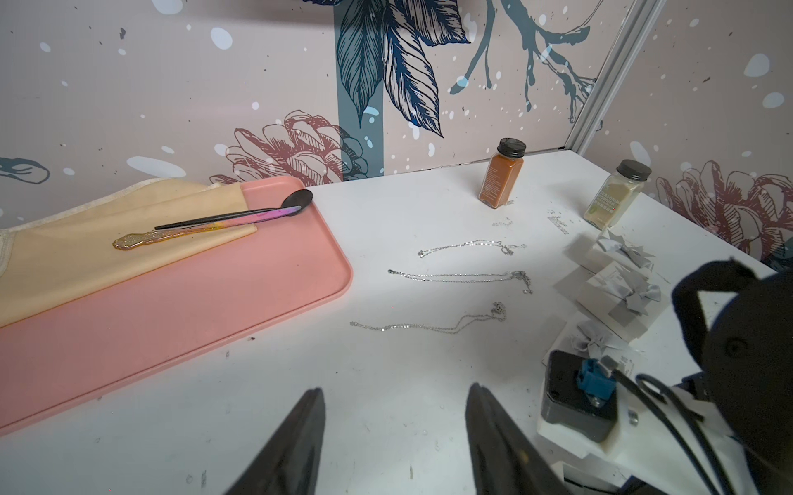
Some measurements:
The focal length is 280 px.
Suppose the frame were flipped horizontally; would the black spoon located at (301,198) then be leftward of the orange spice jar located at (505,166)? Answer: no
Scanning the image from right to left, is the black spoon located at (301,198) passed before the orange spice jar located at (505,166)? Answer: no
Pushing the beige cloth located at (64,262) rightward: does that bring it nearer the image centre? Answer: yes
